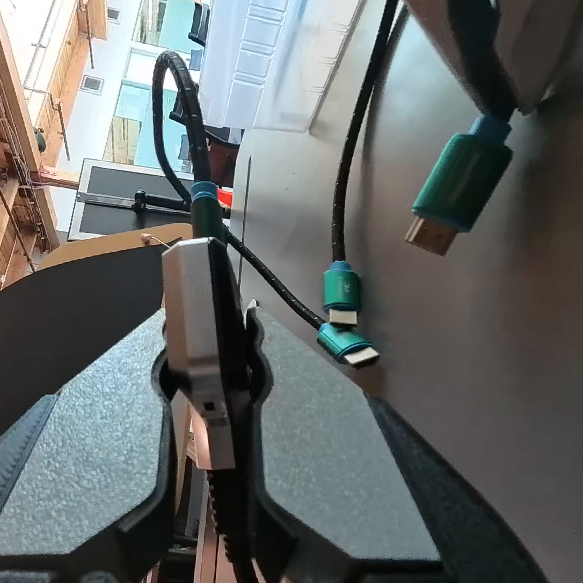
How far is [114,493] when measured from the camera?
6.4 centimetres

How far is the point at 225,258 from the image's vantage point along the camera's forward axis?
4.41 inches

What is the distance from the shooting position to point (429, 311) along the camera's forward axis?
18.5cm

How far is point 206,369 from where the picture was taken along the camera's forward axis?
95 mm

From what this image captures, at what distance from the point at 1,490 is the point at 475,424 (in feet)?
0.451

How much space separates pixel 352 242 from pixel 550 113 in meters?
0.130

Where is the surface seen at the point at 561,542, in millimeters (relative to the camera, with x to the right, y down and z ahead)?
(65, 63, 112)

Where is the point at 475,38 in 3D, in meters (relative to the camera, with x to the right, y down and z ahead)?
(0.050, -0.071, 0.149)

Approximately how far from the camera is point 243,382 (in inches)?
4.27

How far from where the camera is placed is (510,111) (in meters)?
0.160

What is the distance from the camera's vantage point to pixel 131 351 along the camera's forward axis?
10.1 centimetres

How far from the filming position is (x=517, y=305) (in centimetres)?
14.5

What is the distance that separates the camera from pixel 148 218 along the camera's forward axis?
3.373 feet

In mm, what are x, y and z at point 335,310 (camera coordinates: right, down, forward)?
(21, 12, 234)
